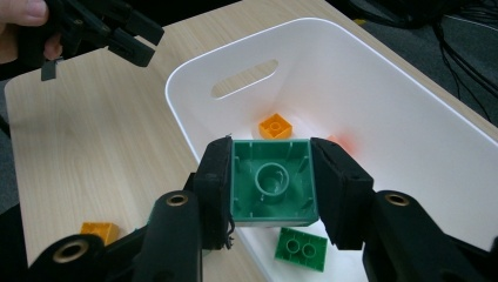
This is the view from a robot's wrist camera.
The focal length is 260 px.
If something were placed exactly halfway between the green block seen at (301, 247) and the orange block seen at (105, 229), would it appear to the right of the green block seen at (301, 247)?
No.
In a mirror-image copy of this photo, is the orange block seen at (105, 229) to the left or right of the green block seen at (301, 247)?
Right.
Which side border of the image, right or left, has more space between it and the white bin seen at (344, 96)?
Left.
